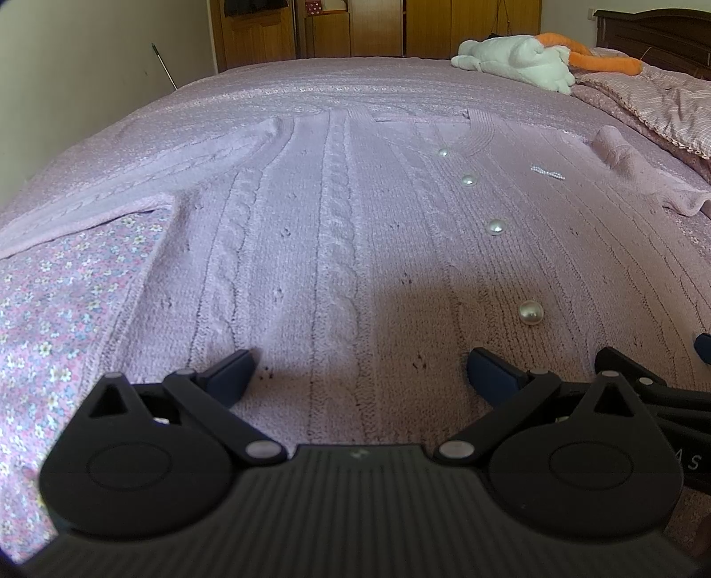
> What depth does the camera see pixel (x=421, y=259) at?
185 mm
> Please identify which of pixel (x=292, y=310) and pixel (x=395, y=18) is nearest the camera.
pixel (x=292, y=310)
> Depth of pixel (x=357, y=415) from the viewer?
120 mm
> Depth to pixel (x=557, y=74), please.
769 mm
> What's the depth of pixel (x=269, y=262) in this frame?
187 mm
